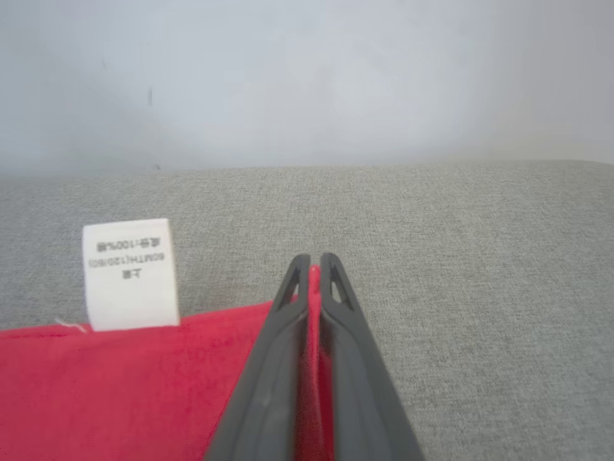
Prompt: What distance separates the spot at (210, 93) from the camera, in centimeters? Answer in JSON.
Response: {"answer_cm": 32.8}

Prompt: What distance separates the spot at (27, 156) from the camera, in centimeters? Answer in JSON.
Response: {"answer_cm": 38.5}

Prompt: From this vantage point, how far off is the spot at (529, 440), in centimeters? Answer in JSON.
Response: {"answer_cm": 10.2}

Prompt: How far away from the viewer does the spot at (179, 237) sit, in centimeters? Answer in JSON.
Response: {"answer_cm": 19.2}

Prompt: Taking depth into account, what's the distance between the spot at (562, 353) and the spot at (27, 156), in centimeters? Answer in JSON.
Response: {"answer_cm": 53.0}

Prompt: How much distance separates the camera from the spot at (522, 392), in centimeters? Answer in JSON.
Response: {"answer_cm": 11.4}

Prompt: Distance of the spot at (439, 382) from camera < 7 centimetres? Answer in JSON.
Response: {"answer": false}

